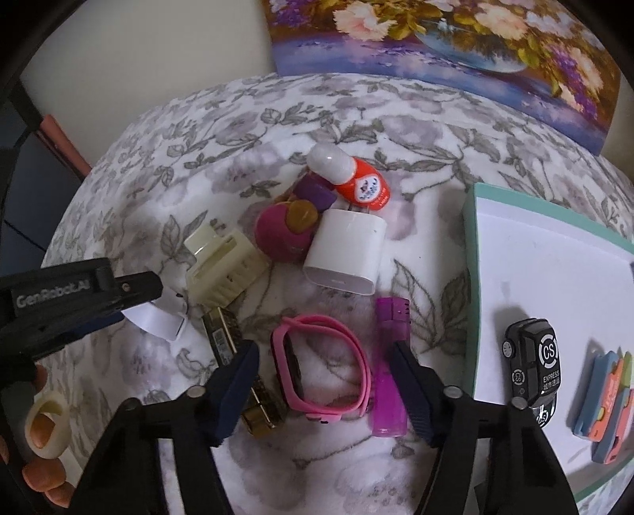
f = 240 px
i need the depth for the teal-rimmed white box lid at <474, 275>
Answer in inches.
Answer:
4.6 in
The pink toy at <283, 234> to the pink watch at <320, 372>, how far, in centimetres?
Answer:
8.3 cm
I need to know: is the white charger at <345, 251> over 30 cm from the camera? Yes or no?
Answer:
No
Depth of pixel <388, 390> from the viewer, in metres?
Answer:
0.119 m
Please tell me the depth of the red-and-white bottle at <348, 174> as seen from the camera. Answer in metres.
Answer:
0.124 m
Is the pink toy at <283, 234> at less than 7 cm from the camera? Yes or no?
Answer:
No
